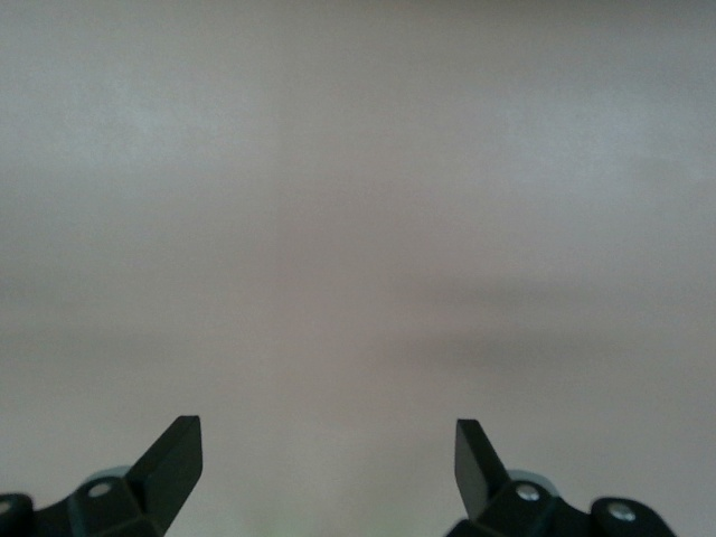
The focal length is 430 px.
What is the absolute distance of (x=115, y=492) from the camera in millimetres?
108

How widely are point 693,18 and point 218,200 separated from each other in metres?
0.646

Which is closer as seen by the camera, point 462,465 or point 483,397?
point 462,465

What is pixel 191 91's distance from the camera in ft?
1.730

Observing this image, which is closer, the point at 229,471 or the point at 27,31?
the point at 27,31

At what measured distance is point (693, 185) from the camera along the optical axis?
58.6 centimetres

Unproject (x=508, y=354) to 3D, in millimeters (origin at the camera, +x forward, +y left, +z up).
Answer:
(616, -210, -120)

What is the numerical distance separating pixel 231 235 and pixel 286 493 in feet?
1.275

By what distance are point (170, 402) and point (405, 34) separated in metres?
0.577

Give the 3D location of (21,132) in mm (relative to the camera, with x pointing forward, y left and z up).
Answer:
(524, 414, 168)

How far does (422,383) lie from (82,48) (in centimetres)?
60.7

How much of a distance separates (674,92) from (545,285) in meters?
0.300

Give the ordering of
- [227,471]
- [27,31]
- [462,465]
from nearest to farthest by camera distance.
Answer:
[462,465]
[27,31]
[227,471]

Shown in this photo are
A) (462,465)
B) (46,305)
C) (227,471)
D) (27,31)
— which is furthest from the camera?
(227,471)

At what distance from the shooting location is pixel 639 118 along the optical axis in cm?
56.6

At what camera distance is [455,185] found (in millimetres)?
568

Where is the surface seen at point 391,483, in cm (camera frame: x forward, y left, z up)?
(64.4, -4.5, -32.0)

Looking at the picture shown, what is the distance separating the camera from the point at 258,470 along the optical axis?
627 mm

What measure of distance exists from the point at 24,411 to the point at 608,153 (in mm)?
866

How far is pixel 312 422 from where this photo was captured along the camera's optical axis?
618 millimetres

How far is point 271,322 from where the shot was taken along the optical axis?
587 millimetres

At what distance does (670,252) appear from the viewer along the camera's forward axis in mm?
603

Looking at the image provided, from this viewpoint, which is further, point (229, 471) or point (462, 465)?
point (229, 471)
